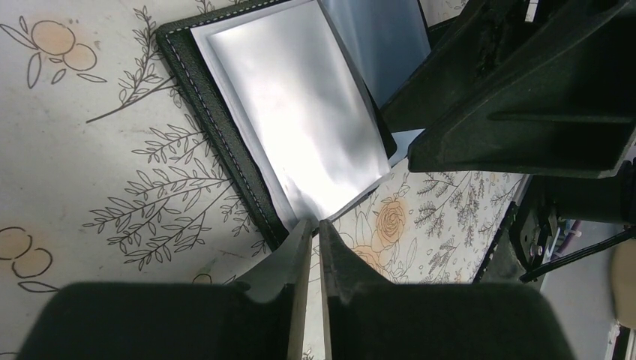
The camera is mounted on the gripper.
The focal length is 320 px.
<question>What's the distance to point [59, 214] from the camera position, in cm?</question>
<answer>~9.7 centimeters</answer>
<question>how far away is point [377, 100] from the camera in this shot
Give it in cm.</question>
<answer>~17.6 centimeters</answer>
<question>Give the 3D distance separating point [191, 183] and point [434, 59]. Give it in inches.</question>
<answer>~5.0 inches</answer>
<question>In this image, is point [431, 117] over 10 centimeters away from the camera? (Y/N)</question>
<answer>Y</answer>
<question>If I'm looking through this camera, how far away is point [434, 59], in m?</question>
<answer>~0.159 meters</answer>
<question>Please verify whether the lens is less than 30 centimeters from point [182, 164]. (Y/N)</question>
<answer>Y</answer>
